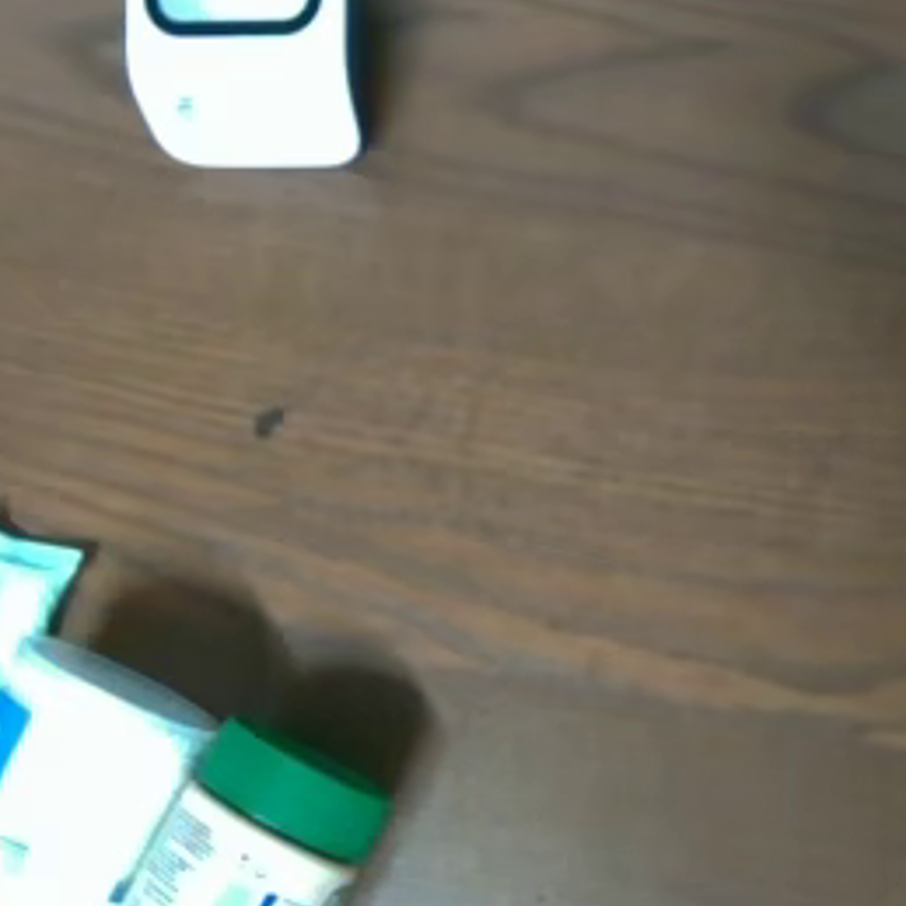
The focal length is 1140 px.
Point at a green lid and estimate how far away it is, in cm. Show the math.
Pixel: (264, 774)
Opposite edges: (206, 749), (378, 835)
Size in pixels = sqrt((378 - 206)^2 + (835 - 749)^2) = 192 px
Physical size ≈ 6.5 cm
Depth = focal length * physical size / size in pixels = 1140 * 6.5 / 192 = 38.6 cm
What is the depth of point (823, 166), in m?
0.477
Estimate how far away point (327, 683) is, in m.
0.443
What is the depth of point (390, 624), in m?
0.447
